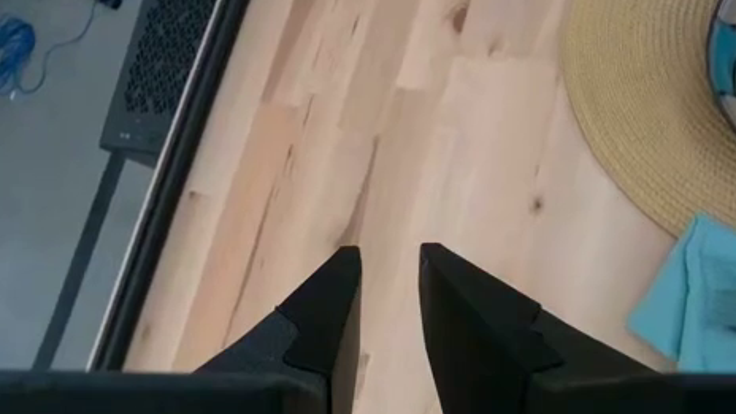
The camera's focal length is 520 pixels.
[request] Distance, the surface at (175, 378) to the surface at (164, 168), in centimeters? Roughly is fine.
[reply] About 50 cm
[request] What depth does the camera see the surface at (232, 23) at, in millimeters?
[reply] About 515 mm
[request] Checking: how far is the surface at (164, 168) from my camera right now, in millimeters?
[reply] About 495 mm
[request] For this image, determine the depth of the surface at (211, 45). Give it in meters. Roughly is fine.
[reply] About 0.51 m
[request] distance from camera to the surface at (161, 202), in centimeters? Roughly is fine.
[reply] About 49 cm
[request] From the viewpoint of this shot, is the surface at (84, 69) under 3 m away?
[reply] Yes
